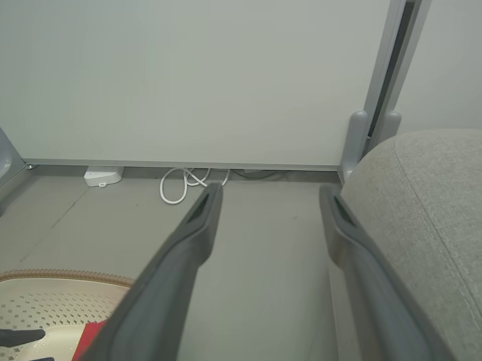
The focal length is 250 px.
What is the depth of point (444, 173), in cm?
22.9
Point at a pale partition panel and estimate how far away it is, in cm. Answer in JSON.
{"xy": [179, 75], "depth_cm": 53.3}
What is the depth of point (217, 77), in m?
0.534
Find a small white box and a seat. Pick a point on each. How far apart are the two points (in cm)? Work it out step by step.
Small white box: at (102, 176), depth ≈ 71.3 cm
Seat: at (480, 210), depth ≈ 18.6 cm
Difference across the image ≈ 66.4 cm
Depth difference = 71.3 - 18.6 = 52.7 cm
Straight-line distance = √(difference across the image² + depth difference²) = √(66.4² + 52.7²) = 84.8 cm
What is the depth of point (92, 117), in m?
0.603
